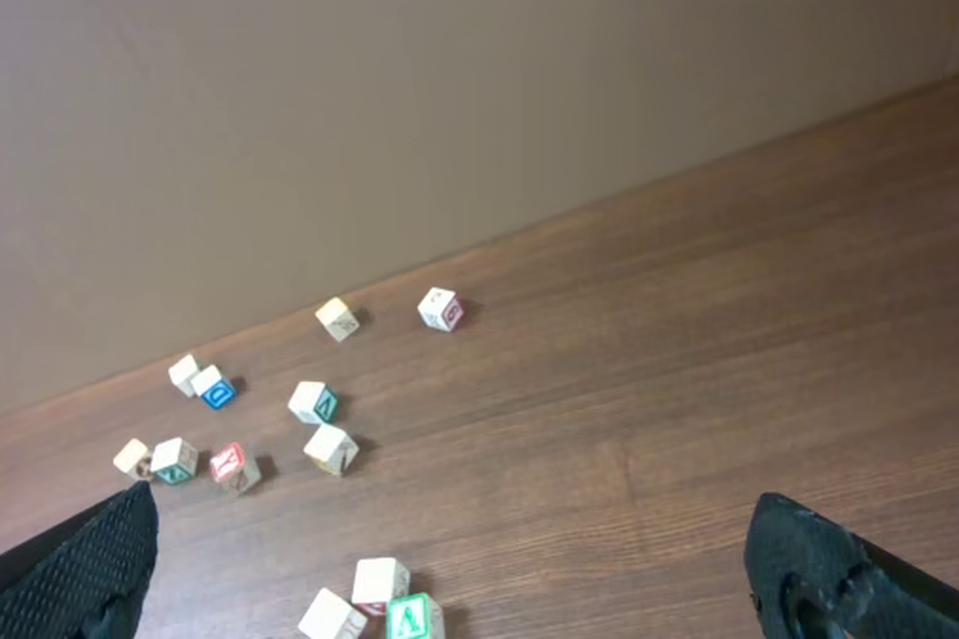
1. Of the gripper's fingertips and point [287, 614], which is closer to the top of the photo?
The gripper's fingertips are nearer the top of the photo than point [287, 614].
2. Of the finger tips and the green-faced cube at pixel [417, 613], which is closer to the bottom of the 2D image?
The green-faced cube at pixel [417, 613] is closer to the bottom edge than the finger tips.
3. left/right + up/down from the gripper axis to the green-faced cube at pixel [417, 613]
It's 1.0 inches to the left and 11.3 inches down.
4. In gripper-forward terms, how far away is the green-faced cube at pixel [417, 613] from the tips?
Close to 8.2 inches.
